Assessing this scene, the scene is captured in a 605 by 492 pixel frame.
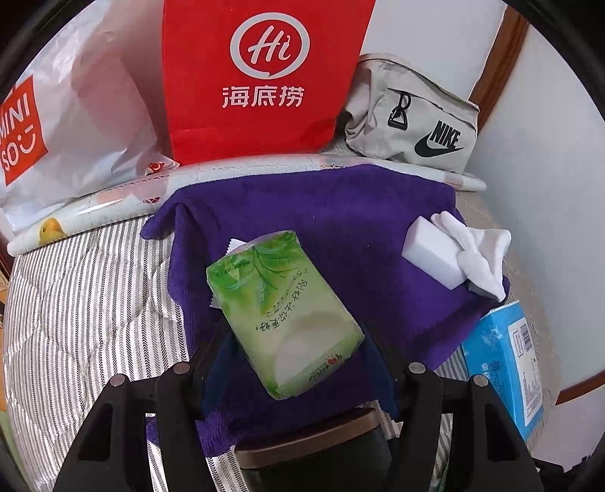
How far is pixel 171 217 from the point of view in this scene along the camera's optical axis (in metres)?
0.179

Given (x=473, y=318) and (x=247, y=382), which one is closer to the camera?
(x=247, y=382)

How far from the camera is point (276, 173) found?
221 millimetres

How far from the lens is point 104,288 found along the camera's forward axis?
0.516 ft

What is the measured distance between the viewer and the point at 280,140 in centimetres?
27.3

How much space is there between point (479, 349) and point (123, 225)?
1.287 ft

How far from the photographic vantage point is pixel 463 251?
0.686 feet

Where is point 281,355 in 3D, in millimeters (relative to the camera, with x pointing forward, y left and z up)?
(96, 8, -40)

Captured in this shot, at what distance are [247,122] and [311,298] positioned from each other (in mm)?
235

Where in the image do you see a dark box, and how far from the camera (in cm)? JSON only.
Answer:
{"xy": [314, 454], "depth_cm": 8.4}

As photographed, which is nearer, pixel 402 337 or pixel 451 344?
pixel 451 344

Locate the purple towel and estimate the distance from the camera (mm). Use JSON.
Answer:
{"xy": [340, 212], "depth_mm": 253}

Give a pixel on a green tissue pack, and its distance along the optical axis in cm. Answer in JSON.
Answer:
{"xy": [280, 303], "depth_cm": 10.5}

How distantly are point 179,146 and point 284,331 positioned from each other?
0.855ft

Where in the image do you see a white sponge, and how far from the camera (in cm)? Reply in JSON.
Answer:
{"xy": [431, 254], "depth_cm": 21.6}

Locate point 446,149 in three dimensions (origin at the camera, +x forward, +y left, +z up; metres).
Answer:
(0.317, -0.265, 0.204)

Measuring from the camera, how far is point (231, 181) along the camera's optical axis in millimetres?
203

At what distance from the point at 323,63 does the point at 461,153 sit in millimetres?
325

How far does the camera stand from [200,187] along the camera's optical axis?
0.623 ft

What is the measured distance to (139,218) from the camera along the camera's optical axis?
0.204m

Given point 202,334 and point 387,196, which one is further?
point 387,196
